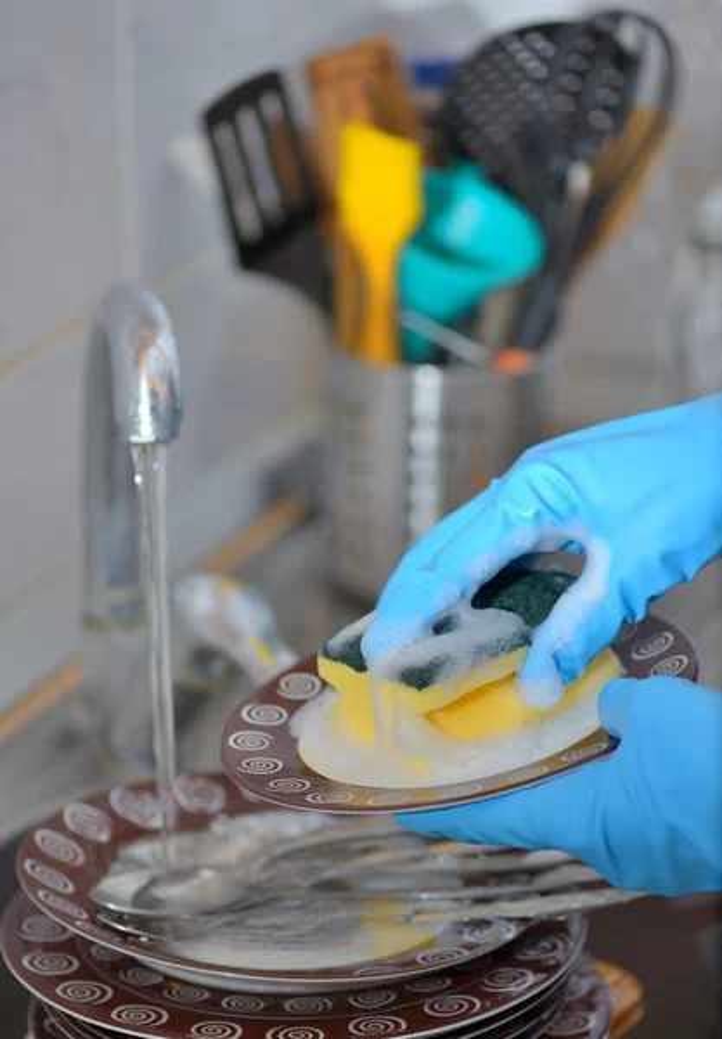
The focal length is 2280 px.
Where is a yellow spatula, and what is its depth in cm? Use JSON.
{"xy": [378, 224], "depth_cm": 117.5}
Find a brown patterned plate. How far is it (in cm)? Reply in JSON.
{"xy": [201, 802], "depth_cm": 97.0}
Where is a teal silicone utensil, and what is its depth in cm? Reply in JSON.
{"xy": [463, 251], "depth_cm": 119.9}
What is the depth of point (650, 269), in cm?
148.2
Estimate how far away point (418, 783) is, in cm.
84.3
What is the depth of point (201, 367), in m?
1.33
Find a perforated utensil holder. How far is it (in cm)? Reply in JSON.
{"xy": [416, 452], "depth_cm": 121.9}
